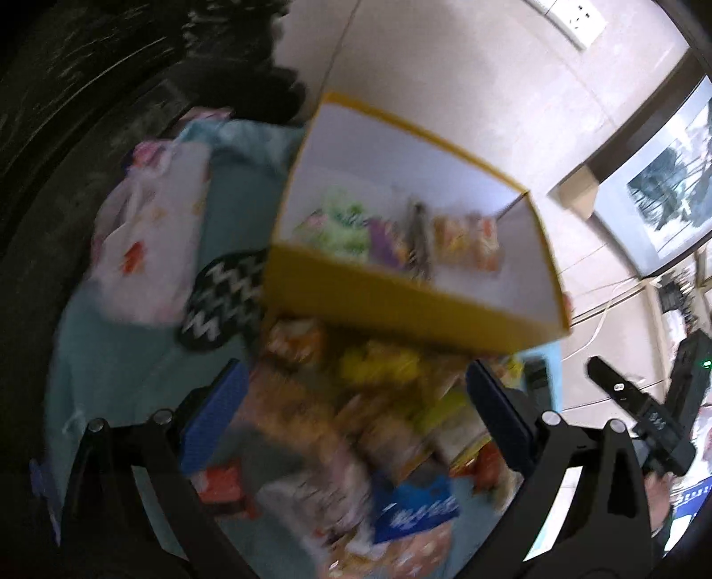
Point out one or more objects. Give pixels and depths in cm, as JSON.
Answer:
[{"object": "yellow box", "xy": [400, 307], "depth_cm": 20.5}, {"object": "green-purple packet", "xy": [342, 222], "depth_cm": 30.1}, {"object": "long dark packet", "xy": [416, 234], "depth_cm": 32.6}, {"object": "white printed bag", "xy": [147, 222], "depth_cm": 17.8}, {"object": "orange cracker packet", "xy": [467, 235], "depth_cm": 36.9}]

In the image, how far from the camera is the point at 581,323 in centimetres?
89.6

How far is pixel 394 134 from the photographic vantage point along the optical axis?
0.985 feet

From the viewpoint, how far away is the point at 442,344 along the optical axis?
0.900 feet

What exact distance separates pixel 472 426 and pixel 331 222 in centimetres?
26.7

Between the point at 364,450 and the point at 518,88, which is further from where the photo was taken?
the point at 518,88

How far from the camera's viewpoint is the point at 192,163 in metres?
0.22

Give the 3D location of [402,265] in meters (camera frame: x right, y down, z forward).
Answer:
(0.054, -0.022, 0.306)

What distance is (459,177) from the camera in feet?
1.12

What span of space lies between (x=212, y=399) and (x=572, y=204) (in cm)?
59.8

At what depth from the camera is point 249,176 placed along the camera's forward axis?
0.30 m

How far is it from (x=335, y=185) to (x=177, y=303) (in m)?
0.24

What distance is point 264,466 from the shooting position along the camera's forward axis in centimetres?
17.1

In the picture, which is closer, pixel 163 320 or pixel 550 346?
pixel 163 320

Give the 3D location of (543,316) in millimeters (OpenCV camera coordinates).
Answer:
(233, 40, 280)

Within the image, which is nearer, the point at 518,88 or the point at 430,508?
the point at 430,508

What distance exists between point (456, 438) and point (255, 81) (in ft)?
1.53

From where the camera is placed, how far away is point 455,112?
34.7cm
